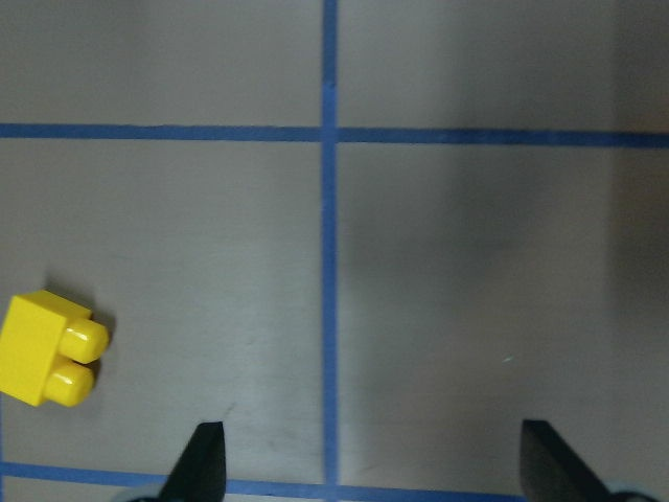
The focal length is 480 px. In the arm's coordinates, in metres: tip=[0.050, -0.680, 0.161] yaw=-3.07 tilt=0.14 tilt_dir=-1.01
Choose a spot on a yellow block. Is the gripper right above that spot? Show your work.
Yellow block: pixel (49, 335)
Where the gripper would land: (374, 340)
Offset right in the image ≈ -0.214 m
Offset up in the image ≈ 0.009 m
Image right, in the arm's axes = (cos(yaw), sin(yaw)) = (cos(-3.07), sin(-3.07)) = (-0.997, -0.072)
Image up, in the arm's axes = (-sin(yaw), cos(yaw)) = (0.072, -0.997)
Move = offset right * image right + offset up * image up = -0.214 * (-0.997, -0.072) + 0.009 * (0.072, -0.997) = (0.214, 0.006) m
Target = tip + move = (0.050, -0.680) + (0.214, 0.006) = (0.264, -0.674) m
Distance to move = sqrt(0.214^2 + 0.006^2) = 0.214 m
Lined up (within 0.02 m)? 0.214 >= 0.02, so no
